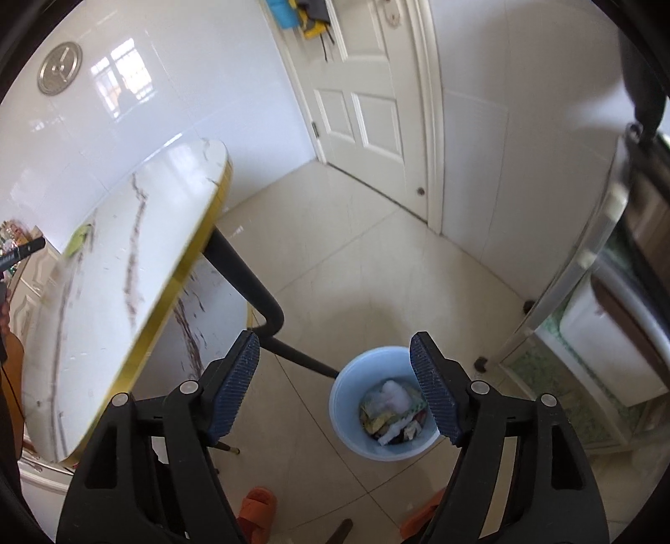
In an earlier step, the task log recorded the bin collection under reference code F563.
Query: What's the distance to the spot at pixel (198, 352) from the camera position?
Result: ~0.364 meters
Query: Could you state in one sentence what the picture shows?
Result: The picture shows a tiled room in which a gripper's two black fingers are positioned on either side of a light blue waste bin, with a marble-patterned table to the left and a white door in the background.
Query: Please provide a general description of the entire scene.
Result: The photo looks down on a room with glossy beige floor tiles, white tiled walls and a white panelled door. A white marble-patterned table with a gold edge stands on the left, and a metal-framed rack or cart is on the right. A light blue bin containing refuse sits on the floor between two black gripper fingers, and orange footwear is visible near the bottom.
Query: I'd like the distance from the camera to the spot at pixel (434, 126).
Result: ~0.608 meters
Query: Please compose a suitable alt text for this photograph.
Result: A wide-angle view from above of a light blue bin on a tiled floor, framed by two black gripper fingers.
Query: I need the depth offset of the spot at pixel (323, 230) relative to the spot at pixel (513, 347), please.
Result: ~0.681 meters
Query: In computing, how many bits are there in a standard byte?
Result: Eight bits.
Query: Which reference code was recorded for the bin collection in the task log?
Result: The recorded reference code was F563.
